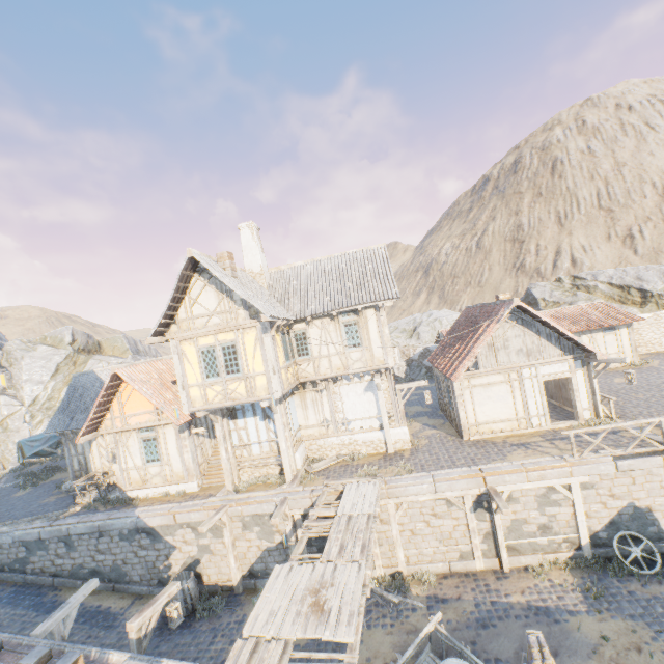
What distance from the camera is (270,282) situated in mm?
17359

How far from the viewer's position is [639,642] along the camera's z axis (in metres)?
8.62

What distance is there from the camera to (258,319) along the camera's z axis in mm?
12742

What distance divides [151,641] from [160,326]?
11.0 metres

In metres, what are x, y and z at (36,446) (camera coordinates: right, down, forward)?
(-17.59, 6.83, 19.78)

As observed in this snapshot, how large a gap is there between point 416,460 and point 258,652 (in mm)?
9338

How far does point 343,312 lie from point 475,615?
1165 centimetres

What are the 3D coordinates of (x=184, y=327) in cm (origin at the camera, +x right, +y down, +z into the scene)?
(-589, -19, 1323)

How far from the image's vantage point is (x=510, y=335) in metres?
14.9

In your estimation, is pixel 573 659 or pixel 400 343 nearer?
pixel 573 659

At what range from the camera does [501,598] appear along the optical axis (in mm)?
10656

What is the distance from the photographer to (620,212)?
51.9 meters

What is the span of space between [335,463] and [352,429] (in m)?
1.78

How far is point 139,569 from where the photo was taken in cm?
1384

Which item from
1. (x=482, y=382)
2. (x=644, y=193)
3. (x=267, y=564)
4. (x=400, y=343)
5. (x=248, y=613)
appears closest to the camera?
(x=248, y=613)

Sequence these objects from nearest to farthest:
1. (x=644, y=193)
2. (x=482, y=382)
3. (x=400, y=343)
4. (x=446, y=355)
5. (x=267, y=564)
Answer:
(x=267, y=564), (x=482, y=382), (x=446, y=355), (x=400, y=343), (x=644, y=193)

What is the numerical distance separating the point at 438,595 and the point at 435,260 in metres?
76.3

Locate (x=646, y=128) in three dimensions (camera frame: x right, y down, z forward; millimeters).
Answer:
(58507, -37880, 61688)

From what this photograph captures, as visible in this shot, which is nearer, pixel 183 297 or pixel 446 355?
pixel 183 297

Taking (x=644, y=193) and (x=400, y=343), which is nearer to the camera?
(x=400, y=343)

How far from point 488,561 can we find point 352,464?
20.0 feet

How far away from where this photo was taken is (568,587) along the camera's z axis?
10578 mm

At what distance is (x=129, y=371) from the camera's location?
15.0 m
